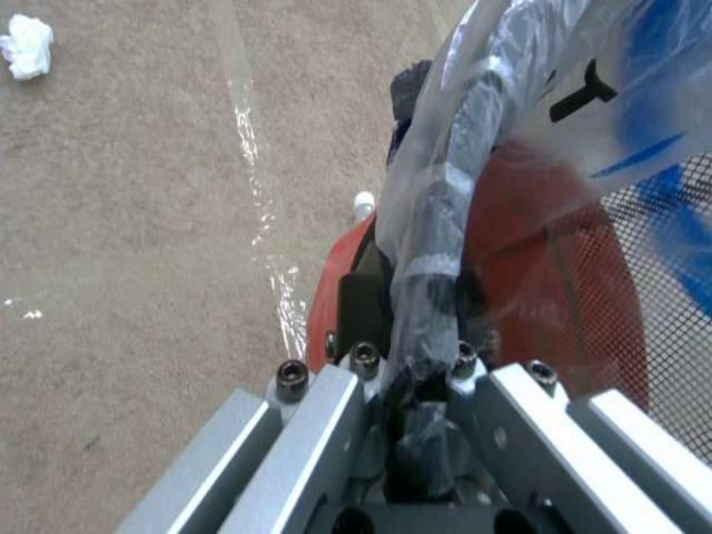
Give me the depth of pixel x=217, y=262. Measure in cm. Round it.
46

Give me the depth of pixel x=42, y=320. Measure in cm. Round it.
36

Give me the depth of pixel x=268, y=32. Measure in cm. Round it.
63

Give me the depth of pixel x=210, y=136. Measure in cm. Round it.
51

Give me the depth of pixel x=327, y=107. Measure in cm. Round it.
63

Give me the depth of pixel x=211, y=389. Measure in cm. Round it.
41

